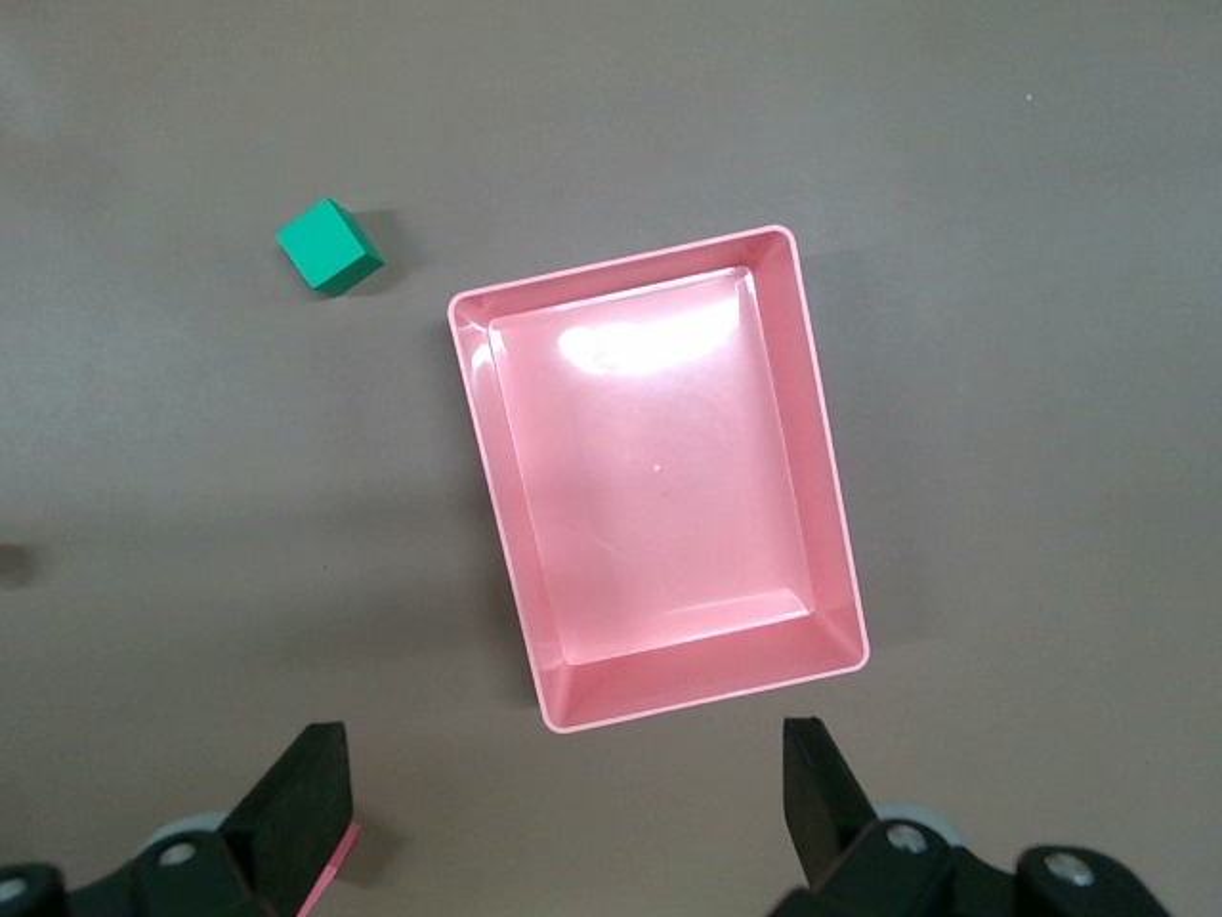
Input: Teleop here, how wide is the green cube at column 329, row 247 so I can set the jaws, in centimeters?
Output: about 5.5 centimeters
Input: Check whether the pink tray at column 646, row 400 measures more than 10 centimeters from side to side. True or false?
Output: true
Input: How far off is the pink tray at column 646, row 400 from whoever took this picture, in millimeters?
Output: about 607 millimeters
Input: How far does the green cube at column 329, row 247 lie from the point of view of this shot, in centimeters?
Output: about 54.4 centimeters
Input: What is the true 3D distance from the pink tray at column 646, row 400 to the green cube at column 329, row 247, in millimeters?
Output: about 268 millimeters
